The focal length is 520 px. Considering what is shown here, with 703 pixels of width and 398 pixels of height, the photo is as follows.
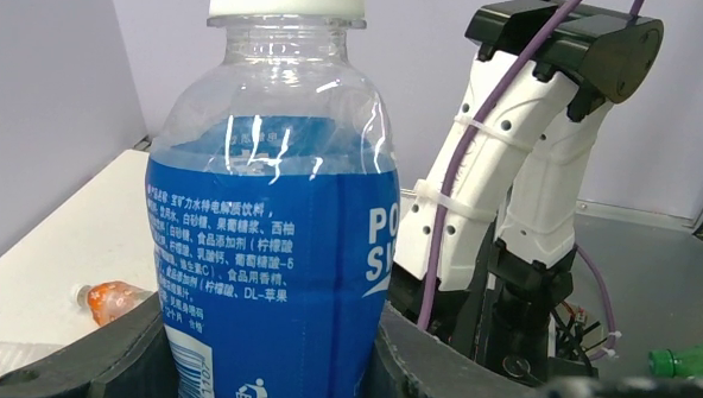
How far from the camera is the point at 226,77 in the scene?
0.292ft

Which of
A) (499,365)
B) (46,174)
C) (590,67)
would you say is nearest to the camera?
(590,67)

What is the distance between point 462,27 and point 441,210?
48.0 cm

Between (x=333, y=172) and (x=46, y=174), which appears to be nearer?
(x=333, y=172)

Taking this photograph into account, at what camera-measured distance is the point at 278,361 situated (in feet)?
0.284

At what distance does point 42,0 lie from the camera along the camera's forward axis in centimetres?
77.8

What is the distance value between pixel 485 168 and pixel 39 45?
0.754 metres

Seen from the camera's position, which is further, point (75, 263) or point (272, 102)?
point (75, 263)

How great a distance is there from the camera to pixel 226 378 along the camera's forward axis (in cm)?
8.8

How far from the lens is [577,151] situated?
18.62 inches

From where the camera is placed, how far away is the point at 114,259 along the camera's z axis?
0.766m

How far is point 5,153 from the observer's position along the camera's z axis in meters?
0.753

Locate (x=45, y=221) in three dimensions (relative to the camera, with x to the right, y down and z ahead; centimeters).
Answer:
(-53.4, 3.9, 84.0)

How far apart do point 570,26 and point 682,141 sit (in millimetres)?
541

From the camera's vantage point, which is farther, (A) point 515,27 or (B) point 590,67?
(A) point 515,27

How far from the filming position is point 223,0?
0.088 metres

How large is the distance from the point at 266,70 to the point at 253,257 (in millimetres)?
33

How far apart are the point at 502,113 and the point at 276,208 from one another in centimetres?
33.4

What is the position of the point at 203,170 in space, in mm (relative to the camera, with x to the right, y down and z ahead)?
(-24, -5, 80)

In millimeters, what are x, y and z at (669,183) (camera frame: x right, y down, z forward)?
(484, -22, 844)

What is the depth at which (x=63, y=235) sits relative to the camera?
0.810 metres

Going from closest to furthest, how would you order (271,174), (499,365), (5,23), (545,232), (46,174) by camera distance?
(271,174) → (545,232) → (499,365) → (5,23) → (46,174)

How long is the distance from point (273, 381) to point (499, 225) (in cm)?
55.3
